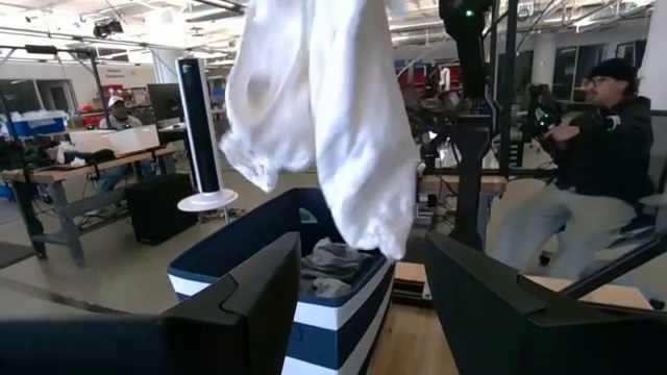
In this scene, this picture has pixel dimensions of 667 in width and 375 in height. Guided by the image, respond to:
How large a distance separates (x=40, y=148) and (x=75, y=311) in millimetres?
1611

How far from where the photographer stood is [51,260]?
3.219 metres

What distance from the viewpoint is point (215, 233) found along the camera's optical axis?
0.557m

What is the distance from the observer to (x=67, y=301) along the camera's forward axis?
2519 millimetres

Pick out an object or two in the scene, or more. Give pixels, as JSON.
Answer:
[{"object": "person", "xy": [594, 156]}]

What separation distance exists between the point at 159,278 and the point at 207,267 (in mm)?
2644

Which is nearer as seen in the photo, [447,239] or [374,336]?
[447,239]

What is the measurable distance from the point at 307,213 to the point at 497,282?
0.725m

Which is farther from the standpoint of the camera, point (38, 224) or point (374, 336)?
point (38, 224)

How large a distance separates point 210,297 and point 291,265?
2.7cm

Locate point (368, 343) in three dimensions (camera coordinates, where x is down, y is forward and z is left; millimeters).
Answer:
(227, 498, -48)

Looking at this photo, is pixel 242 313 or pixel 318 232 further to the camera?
pixel 318 232

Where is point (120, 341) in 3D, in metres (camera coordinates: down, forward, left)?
(0.016, 0.034, 0.022)

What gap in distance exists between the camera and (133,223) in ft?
11.282

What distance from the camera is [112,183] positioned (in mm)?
3445

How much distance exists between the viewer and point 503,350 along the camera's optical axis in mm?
65

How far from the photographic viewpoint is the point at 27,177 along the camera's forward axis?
2837 mm

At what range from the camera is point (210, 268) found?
0.532m
